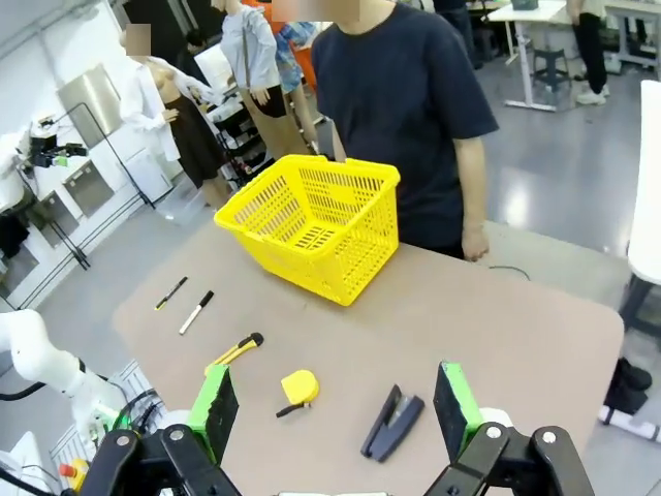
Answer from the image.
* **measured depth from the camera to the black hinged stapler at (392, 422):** 51 cm
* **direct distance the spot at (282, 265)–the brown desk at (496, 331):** 43 cm
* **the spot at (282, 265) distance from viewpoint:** 75 cm
